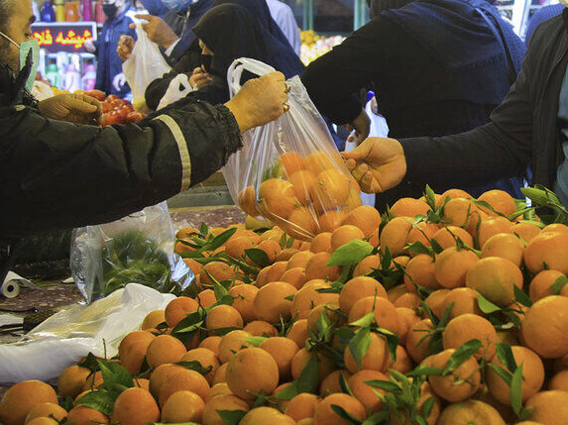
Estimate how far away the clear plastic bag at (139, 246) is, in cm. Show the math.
Edge pixels: (72, 275), (174, 243)
Real span: about 28.9 cm
Span in the image = sqrt((174 - 72)^2 + (275 - 243)^2) = 107 px
Focal length: about 1060 px
Depth = focal length * real span / span in the image = 1060 * 28.9 / 107 = 286.3 cm
